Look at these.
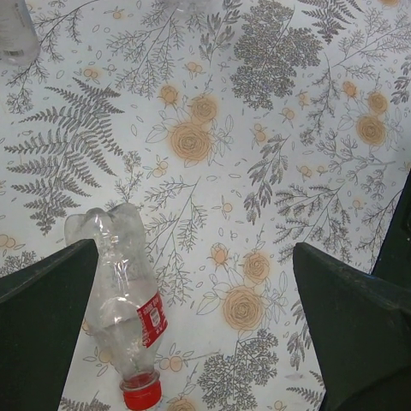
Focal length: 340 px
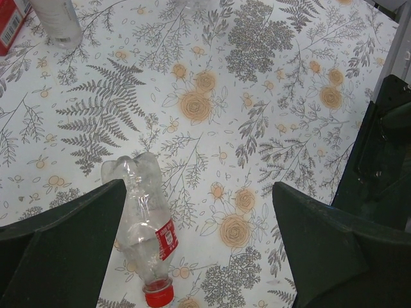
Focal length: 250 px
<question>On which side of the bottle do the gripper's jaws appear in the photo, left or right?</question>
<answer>Right</answer>
